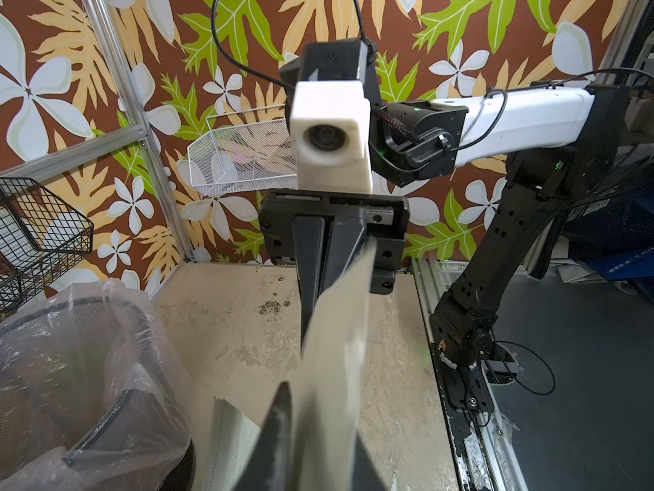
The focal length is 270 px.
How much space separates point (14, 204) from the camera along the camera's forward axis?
0.422 meters

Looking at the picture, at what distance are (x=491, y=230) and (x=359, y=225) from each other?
36.6 centimetres

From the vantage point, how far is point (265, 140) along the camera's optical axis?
2.247 ft

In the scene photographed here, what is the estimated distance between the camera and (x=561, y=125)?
0.316m

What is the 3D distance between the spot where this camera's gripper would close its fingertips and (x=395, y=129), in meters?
0.221

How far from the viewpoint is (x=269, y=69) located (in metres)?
0.596

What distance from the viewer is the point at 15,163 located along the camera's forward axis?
1.419 ft

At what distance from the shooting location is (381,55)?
56.4cm

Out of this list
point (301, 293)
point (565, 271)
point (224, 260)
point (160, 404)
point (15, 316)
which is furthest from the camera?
point (224, 260)

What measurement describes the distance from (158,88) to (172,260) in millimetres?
473

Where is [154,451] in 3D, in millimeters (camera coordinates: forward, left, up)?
(262, 173, -192)

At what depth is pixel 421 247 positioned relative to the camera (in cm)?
80.9

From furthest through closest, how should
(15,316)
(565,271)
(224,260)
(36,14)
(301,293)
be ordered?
(224,260), (565,271), (36,14), (15,316), (301,293)

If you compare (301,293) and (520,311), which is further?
(520,311)

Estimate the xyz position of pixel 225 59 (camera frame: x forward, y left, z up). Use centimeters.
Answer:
(59.5, 22.8, 38.9)

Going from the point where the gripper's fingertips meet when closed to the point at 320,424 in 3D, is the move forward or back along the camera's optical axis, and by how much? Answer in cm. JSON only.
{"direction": "back", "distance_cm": 1.9}

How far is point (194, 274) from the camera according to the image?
813 millimetres

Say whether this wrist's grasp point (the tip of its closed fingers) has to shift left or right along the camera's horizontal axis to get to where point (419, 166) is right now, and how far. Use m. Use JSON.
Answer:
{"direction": "right", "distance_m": 0.088}

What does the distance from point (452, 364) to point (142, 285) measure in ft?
2.591

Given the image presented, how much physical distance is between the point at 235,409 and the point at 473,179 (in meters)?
0.678

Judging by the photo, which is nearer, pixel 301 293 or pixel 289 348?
pixel 301 293

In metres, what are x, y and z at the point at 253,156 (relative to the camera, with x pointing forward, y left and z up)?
(0.713, 0.198, 0.220)

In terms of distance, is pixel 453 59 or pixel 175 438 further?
pixel 453 59

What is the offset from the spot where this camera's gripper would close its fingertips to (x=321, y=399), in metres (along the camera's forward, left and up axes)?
(-0.013, -0.006, 0.007)

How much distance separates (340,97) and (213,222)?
0.824 m

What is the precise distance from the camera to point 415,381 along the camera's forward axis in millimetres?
544

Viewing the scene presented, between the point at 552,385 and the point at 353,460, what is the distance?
2.079 feet
